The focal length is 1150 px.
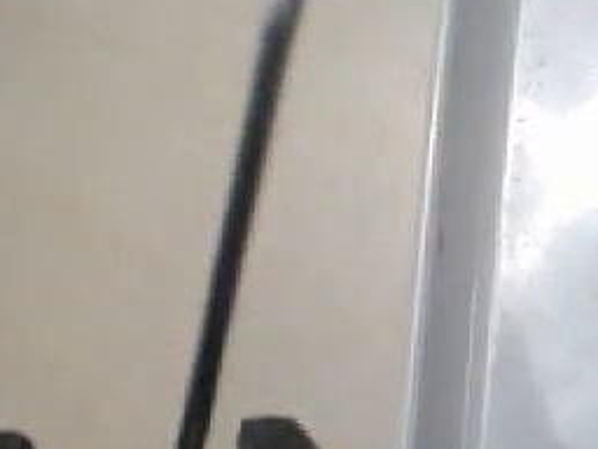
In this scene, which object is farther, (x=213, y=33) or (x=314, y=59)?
(x=213, y=33)

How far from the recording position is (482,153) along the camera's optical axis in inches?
11.75

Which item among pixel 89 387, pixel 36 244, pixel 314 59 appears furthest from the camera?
pixel 36 244

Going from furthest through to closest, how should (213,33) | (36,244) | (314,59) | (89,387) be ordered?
1. (36,244)
2. (89,387)
3. (213,33)
4. (314,59)

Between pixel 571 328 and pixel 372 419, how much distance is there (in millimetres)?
68

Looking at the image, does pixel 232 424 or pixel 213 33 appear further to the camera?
pixel 213 33

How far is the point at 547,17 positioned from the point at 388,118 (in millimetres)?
56

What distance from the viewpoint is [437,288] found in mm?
300

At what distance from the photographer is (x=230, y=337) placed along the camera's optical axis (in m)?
0.375

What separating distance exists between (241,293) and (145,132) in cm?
9.1

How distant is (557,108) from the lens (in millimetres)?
284

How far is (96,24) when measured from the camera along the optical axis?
0.471 metres

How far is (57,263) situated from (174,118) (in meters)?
0.097

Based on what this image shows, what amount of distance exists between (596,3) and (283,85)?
11.5 cm

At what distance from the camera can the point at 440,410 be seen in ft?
0.974

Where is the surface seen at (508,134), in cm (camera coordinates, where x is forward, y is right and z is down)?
(29.5, 5.1, -2.2)

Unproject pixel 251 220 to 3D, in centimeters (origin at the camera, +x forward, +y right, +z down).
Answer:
(37.4, -1.5, -0.1)

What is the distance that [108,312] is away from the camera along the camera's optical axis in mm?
437

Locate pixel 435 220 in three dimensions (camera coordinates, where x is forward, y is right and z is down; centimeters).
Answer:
(30.2, 3.4, -0.1)

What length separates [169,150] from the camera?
41.7 centimetres

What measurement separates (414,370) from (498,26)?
3.50 inches

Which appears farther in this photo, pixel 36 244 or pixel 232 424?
pixel 36 244

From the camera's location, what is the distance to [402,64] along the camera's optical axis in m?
0.328
